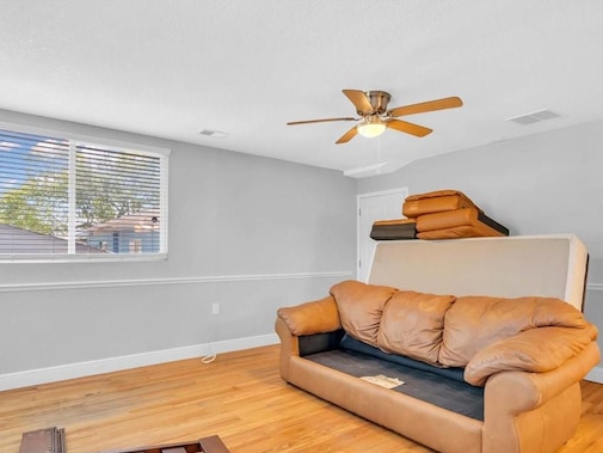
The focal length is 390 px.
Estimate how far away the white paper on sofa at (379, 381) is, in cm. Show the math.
Opposite edges: (362, 376), (401, 385)
Real span ≈ 27.3 cm
Apparent span = √((401 - 362)² + (385 - 376)²) = 40 px
Depth = focal length · real span / apparent span = 390 · 27.3 / 40 = 266.2 cm
